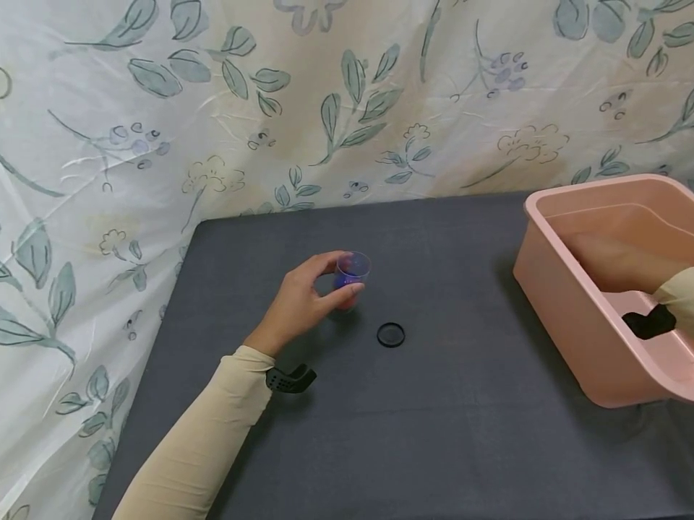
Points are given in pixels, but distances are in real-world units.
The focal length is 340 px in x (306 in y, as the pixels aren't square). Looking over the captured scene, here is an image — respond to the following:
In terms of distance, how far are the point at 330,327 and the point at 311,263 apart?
162mm

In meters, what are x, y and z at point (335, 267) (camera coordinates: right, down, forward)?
(-0.016, 0.011, 0.464)

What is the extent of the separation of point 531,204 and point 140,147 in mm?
549

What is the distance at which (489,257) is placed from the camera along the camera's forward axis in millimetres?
623

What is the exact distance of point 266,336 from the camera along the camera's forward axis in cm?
41.7

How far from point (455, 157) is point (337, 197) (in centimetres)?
25.4

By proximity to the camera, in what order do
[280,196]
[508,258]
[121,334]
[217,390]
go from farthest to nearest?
[280,196], [508,258], [121,334], [217,390]

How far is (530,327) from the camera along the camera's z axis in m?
0.526

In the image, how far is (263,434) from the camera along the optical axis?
474 millimetres

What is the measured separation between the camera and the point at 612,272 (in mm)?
371

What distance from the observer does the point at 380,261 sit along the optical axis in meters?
0.639

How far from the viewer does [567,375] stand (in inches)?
18.57

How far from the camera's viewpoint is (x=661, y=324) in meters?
0.351

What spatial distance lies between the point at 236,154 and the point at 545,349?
61.5 centimetres

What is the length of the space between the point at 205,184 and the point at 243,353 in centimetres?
40.3

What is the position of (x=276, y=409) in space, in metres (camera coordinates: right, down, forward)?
(-0.101, 0.239, 0.492)

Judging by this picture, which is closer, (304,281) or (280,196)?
(304,281)

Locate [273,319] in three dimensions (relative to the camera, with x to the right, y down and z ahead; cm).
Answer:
(-9.0, 8.1, 42.4)

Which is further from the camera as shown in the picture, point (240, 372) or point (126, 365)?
point (126, 365)

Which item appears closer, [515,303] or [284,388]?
[284,388]

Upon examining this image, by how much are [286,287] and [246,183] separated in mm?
336

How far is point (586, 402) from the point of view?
44.6cm

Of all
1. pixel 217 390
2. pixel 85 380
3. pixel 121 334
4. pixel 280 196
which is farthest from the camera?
pixel 280 196
